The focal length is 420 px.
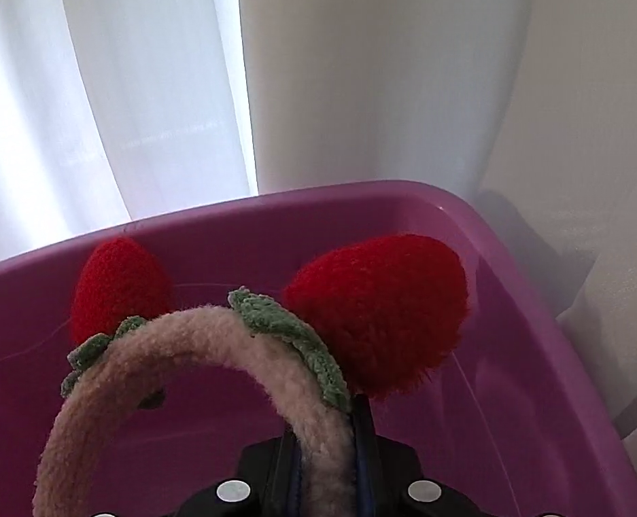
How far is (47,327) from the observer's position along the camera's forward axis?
0.22 m

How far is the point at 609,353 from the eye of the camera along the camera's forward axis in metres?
0.13

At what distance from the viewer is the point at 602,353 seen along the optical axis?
0.14m

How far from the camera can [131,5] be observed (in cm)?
16.2

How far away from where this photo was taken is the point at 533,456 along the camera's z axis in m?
0.14

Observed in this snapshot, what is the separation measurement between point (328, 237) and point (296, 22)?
4.53 inches

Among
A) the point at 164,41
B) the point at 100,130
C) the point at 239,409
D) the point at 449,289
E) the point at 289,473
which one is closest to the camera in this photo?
the point at 289,473

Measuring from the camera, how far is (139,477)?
0.28m

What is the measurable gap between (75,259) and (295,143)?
134mm

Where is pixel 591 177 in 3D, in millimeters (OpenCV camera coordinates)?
(118, -39, 153)

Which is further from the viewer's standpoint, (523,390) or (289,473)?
(523,390)

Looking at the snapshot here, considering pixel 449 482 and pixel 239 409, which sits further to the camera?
pixel 239 409

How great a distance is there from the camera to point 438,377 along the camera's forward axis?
238 millimetres

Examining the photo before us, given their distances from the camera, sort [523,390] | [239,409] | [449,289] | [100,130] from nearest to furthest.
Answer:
[449,289]
[523,390]
[100,130]
[239,409]

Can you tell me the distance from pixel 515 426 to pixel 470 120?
15.9cm

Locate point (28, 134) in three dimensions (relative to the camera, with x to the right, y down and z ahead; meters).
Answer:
(-0.203, -0.095, 0.236)

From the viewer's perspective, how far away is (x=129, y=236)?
20.4 cm

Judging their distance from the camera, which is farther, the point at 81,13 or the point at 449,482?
the point at 449,482

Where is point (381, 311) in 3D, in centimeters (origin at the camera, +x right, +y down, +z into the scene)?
(1.9, 1.6, 12.4)

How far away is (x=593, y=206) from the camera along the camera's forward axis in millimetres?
154

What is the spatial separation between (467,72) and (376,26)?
0.05 meters

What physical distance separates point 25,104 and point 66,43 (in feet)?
0.18

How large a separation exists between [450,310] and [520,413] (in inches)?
2.75
